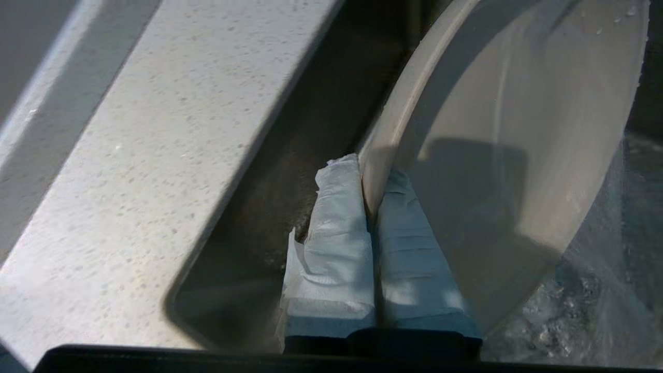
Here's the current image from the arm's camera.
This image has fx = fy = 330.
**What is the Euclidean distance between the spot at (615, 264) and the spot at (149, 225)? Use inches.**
~19.3 inches

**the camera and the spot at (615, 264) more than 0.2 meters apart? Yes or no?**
yes

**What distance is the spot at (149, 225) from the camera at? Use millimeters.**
~253 millimeters

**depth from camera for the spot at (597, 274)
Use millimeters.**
~386 millimeters

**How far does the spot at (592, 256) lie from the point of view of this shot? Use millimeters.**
~388 millimeters

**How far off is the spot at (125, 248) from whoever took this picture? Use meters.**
~0.253 meters

